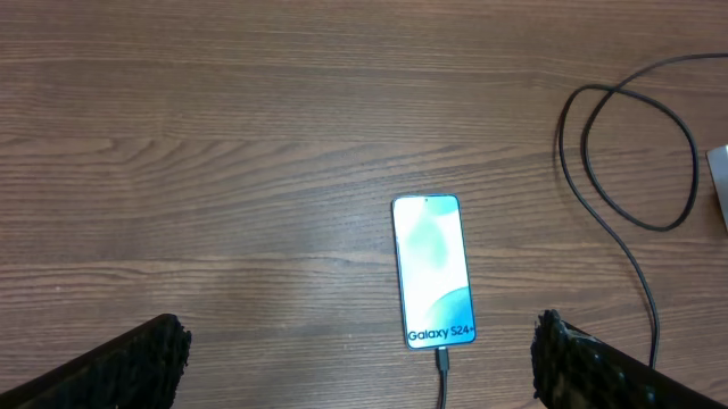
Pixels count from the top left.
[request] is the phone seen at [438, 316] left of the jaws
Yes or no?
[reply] No
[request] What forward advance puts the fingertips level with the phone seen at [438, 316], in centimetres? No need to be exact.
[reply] 22
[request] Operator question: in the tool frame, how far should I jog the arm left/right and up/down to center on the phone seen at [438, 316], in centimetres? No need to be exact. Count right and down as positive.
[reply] (8, 20)
